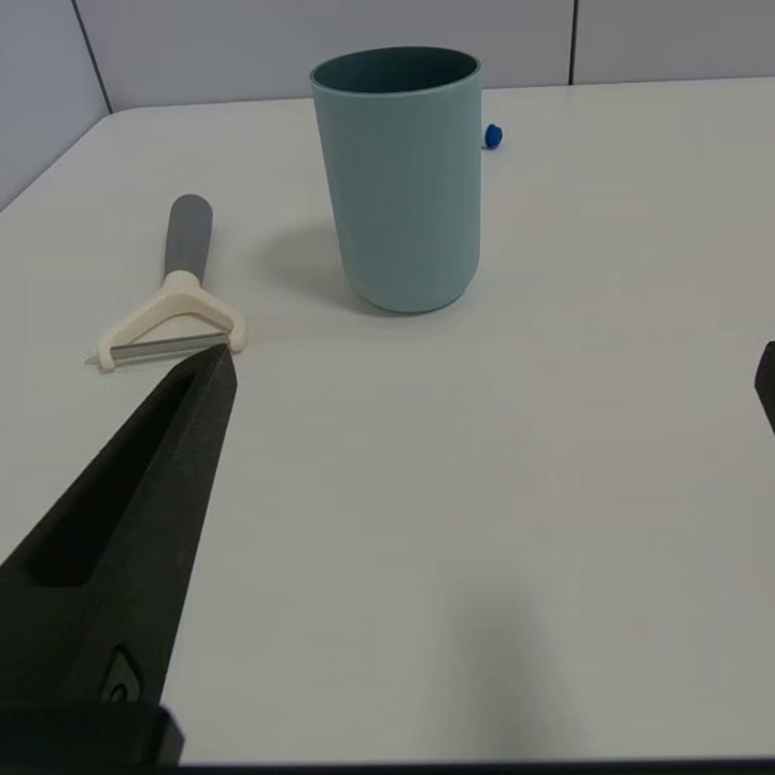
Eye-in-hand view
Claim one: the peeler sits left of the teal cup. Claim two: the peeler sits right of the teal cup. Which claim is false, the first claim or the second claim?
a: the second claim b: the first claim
a
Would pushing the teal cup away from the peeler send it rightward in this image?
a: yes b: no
a
